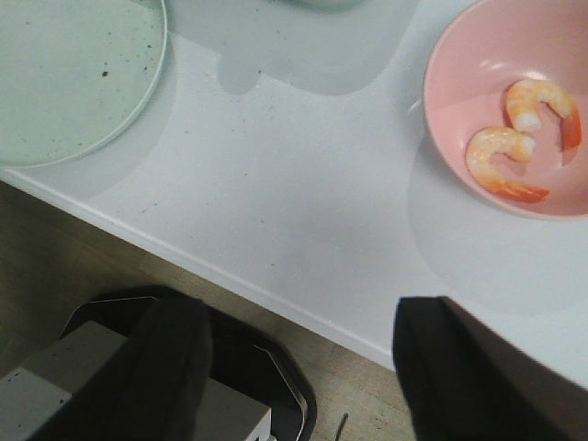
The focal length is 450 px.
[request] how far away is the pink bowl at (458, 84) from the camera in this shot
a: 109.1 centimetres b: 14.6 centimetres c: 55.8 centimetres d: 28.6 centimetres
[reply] d
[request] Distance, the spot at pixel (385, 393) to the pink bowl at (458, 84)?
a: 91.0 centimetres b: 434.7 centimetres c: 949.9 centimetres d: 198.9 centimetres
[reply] a
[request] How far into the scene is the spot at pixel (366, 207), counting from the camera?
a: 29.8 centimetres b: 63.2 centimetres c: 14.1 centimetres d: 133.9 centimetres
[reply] a
